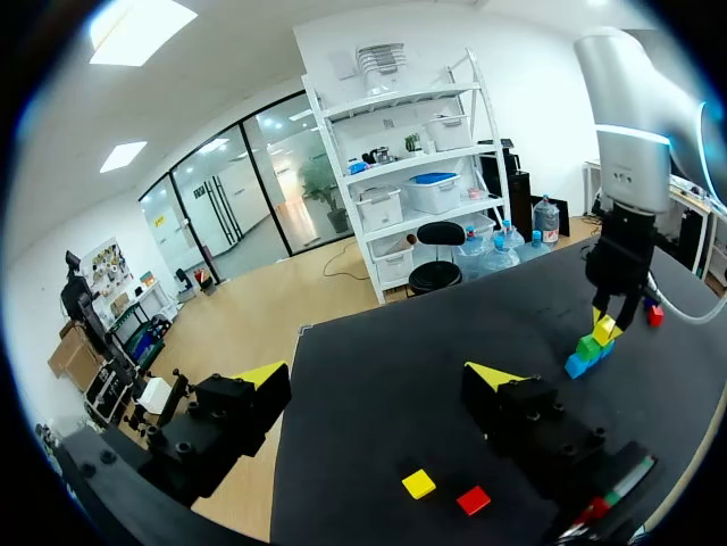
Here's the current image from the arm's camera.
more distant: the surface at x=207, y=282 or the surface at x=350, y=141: The surface at x=207, y=282.
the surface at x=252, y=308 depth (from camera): 2.41 m.
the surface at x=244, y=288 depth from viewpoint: 2.96 m.
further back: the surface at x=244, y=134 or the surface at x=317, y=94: The surface at x=244, y=134.
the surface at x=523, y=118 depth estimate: 1.59 m.
